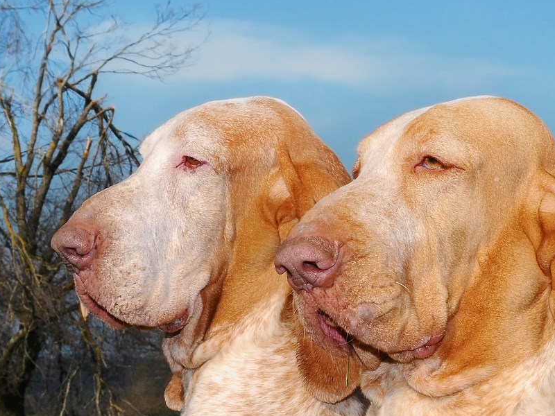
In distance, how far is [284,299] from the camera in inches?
137

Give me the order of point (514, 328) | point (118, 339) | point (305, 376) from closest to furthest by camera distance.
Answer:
point (514, 328), point (305, 376), point (118, 339)

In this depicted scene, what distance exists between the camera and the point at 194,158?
3479mm

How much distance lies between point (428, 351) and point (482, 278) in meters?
0.26

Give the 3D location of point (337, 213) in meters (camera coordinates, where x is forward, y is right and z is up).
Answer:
(2.56, 0.16, -0.01)

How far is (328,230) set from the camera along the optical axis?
98.0 inches

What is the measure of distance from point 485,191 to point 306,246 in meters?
0.61

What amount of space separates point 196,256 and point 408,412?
1035 millimetres

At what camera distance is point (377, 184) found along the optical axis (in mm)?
2712

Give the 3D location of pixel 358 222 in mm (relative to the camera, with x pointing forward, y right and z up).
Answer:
(2535, 218, -40)

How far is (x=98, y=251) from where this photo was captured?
334cm

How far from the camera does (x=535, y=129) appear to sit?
288 cm

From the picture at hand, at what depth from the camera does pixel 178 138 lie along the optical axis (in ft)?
11.6

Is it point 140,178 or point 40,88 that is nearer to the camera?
point 140,178

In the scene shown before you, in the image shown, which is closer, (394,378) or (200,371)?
(394,378)

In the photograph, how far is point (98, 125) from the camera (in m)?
16.4

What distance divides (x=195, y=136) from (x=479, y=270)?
1.28 m

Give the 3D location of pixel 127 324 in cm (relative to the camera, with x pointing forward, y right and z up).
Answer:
(346, -55, -43)

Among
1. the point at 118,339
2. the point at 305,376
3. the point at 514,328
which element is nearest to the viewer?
the point at 514,328

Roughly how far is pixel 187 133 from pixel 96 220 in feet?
1.58

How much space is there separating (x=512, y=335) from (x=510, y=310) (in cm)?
7

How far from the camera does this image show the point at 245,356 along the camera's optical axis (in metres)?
3.46
